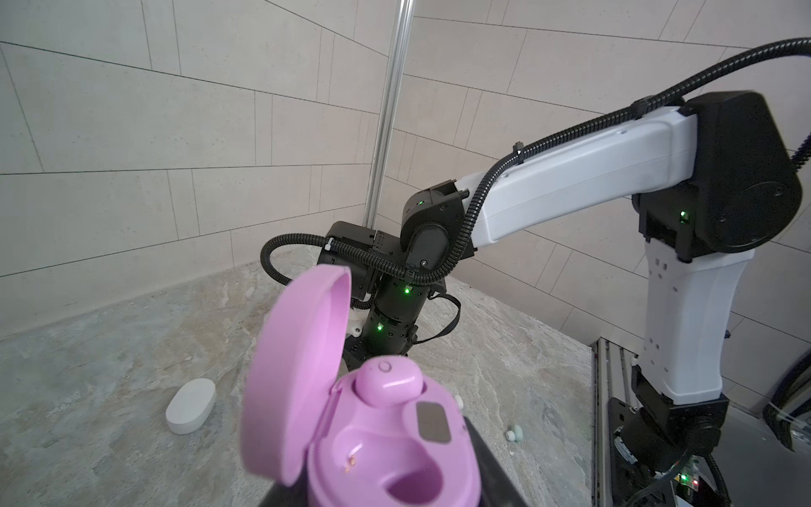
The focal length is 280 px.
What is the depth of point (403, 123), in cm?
82.5
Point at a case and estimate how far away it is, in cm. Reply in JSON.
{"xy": [386, 438], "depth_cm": 6.9}
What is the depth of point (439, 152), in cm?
79.0
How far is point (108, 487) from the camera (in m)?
0.26
